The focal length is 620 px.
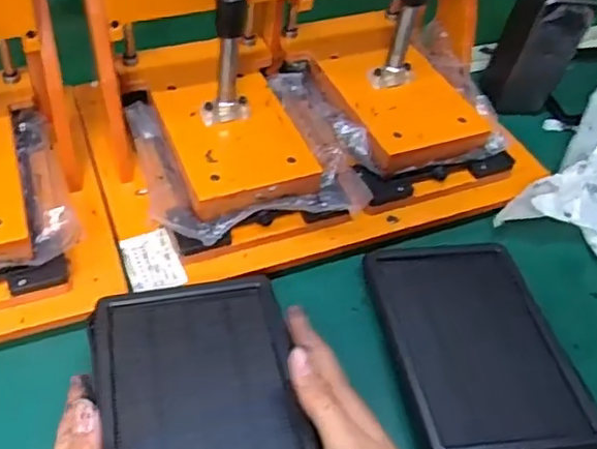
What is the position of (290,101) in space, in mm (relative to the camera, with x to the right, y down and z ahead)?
(-8, -113, 569)

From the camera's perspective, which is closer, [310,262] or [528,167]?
[310,262]

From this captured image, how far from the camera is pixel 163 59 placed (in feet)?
1.823

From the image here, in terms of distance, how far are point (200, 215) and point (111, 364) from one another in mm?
134

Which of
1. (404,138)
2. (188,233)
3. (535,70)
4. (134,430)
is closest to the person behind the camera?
(134,430)

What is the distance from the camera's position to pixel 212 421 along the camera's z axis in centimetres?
35.8

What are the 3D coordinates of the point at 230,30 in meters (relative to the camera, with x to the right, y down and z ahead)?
(-0.050, -0.143, 0.448)

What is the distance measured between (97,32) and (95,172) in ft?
0.397

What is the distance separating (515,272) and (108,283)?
0.308 m

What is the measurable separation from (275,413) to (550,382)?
20.4 centimetres

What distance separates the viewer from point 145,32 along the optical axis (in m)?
0.530

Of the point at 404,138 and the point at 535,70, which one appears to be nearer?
the point at 404,138

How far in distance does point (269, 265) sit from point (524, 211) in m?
0.214

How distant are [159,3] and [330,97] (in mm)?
190

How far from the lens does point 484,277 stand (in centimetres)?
49.9

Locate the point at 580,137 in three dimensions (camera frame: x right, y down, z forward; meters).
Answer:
(0.270, -0.086, 0.632)

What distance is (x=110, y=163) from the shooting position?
0.521m

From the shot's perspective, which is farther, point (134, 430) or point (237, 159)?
point (237, 159)

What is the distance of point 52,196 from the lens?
478mm

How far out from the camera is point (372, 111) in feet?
1.779

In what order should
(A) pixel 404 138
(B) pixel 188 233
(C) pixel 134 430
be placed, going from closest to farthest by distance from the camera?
(C) pixel 134 430 < (B) pixel 188 233 < (A) pixel 404 138

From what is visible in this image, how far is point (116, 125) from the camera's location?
0.477 m

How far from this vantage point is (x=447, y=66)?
604 mm
